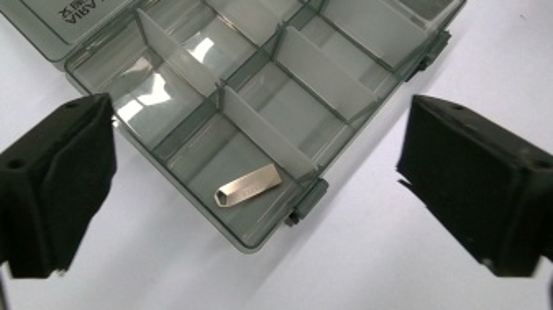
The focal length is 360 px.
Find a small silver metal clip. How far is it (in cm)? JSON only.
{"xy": [256, 182], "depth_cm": 20.0}
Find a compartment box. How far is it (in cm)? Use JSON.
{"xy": [250, 27], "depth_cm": 21.7}
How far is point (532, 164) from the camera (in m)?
0.064
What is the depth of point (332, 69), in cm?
18.9
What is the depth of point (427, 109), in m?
0.087
